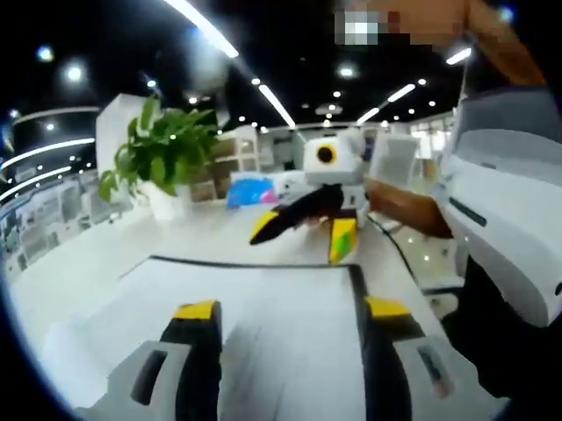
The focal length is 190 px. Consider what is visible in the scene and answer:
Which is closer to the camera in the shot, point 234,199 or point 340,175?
point 340,175

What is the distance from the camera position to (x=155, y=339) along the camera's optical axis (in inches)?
3.99

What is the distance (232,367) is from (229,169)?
1.857 feet

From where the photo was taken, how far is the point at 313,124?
4.732 m

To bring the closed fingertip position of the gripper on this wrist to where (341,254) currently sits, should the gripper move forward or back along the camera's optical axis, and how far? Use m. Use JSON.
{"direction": "forward", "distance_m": 0.037}

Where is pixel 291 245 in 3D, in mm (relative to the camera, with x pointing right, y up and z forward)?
(6, -41, 264)

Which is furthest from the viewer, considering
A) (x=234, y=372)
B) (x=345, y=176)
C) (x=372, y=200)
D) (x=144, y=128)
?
(x=144, y=128)

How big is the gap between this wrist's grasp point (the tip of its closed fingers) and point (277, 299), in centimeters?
4.4

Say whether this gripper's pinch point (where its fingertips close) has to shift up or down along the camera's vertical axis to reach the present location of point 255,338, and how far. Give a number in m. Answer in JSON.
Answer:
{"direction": "down", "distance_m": 0.041}

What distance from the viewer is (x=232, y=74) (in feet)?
8.660

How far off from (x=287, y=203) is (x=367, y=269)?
5.33 inches

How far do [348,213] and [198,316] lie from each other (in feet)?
0.561

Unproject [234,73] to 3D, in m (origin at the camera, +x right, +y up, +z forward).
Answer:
(-0.998, 2.640, 2.594)

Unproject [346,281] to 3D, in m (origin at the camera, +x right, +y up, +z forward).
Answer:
(0.058, -0.065, 0.171)

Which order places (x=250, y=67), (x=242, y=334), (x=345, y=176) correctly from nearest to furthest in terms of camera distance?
1. (x=242, y=334)
2. (x=345, y=176)
3. (x=250, y=67)

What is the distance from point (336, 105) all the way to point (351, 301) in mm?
5166

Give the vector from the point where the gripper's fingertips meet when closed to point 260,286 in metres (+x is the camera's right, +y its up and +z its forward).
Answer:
(-0.026, -0.021, 0.055)

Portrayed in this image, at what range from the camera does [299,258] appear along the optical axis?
0.227 m

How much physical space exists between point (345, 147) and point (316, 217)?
10.8 centimetres

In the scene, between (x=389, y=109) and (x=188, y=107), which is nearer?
(x=188, y=107)

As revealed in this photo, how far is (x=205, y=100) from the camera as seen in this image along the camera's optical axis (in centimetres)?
326.9

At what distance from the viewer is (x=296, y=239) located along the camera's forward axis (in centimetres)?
28.0

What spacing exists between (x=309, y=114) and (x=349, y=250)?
532.7cm

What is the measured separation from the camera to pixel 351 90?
3399 millimetres

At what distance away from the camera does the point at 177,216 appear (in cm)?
47.7

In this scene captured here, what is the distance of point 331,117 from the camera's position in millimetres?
4631

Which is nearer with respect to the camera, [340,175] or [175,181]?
[340,175]
